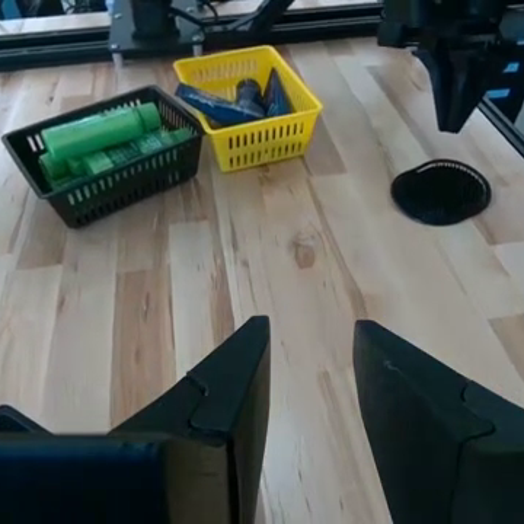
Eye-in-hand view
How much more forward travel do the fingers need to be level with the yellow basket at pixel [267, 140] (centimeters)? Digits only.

36.2

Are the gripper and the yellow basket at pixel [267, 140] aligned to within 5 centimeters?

yes

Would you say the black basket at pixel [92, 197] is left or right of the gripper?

left

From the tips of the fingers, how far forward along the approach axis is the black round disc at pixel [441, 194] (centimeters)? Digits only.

33.3

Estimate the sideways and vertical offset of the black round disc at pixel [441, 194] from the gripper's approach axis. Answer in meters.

0.144 to the right / 0.030 down

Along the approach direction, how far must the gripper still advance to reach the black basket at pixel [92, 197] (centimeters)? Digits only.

29.4

